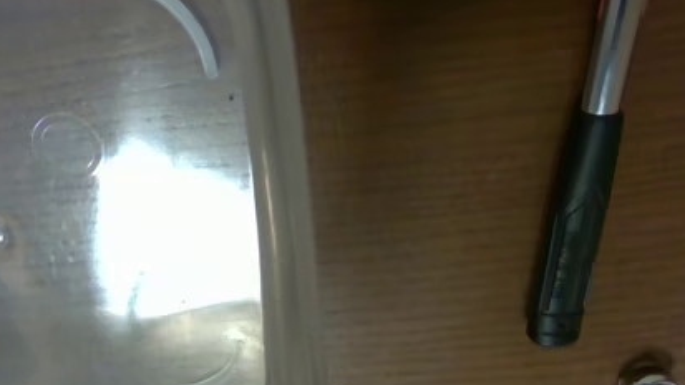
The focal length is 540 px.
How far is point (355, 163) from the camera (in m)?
0.16
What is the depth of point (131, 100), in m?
0.15
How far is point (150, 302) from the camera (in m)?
0.18
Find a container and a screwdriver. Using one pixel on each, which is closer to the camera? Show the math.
Container: pixel (43, 309), depth ≈ 18.3 cm
Screwdriver: pixel (589, 158), depth ≈ 14.8 cm
Compare the depths: 14.8 < 18.3
Closer: screwdriver
